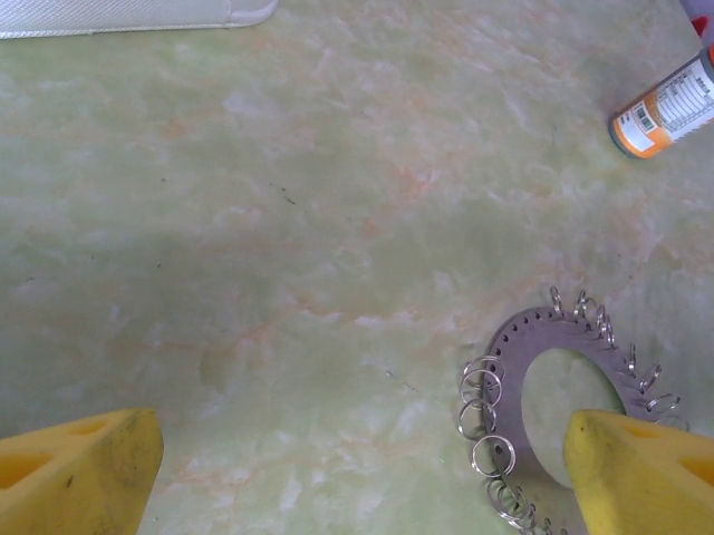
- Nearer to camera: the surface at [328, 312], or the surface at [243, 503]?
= surface at [243, 503]
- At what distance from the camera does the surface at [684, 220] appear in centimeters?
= 40.5
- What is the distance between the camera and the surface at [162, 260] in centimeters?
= 21.1
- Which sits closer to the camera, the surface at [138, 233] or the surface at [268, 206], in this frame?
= surface at [138, 233]
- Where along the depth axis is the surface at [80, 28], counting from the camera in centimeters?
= 23.0
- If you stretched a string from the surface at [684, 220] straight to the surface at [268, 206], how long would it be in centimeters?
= 39.0
